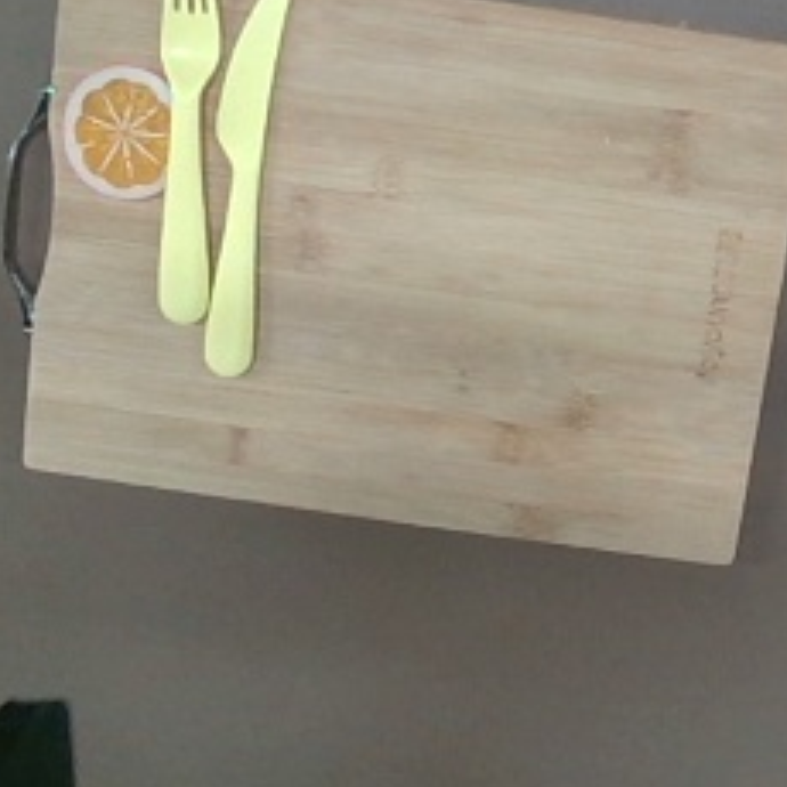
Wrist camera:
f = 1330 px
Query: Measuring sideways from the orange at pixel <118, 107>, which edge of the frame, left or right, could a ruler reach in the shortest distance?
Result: Left
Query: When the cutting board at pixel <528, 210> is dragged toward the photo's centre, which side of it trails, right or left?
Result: Right
